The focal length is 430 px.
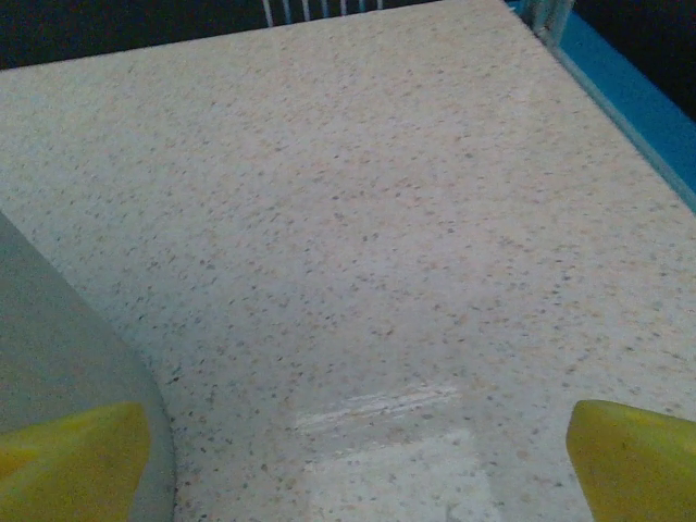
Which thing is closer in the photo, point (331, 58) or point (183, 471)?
point (183, 471)

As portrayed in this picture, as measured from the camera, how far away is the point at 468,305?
0.229 metres

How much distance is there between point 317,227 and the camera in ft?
0.871

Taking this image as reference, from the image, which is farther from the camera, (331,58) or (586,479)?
(331,58)

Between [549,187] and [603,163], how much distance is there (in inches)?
1.79

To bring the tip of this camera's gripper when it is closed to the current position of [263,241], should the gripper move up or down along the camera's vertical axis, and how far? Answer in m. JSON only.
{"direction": "up", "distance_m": 0.049}

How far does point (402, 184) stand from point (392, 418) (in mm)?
152

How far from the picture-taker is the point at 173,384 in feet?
0.699

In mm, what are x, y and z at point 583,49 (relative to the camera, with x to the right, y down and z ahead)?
(220, -203, 397)

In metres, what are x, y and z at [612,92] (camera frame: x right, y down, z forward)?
(0.225, -0.147, 0.360)

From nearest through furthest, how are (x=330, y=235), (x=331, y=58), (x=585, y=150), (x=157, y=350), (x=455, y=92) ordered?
(x=157, y=350), (x=330, y=235), (x=585, y=150), (x=455, y=92), (x=331, y=58)

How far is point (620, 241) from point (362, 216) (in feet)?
0.500

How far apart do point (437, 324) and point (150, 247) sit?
180 mm

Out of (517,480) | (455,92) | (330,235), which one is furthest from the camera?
(455,92)

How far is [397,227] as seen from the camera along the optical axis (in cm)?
26.2

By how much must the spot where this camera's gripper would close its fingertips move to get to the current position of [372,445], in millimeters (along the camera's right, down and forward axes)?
(9, 46, 97)

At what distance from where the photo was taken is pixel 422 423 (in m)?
0.195

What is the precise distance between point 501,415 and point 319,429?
84 millimetres

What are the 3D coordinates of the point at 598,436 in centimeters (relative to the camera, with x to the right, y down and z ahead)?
(4.9, 3.4, 8.3)

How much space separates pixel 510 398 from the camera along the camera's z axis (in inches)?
7.83

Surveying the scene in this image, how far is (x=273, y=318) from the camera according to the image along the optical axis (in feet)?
0.759

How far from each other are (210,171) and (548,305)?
0.235 meters

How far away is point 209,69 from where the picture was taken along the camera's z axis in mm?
378

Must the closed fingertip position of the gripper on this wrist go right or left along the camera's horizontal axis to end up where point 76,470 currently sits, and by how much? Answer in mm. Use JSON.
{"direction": "left", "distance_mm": 48}

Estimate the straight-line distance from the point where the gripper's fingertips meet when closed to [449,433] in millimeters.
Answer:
116

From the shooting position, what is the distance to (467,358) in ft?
0.694

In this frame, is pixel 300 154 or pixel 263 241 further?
pixel 300 154
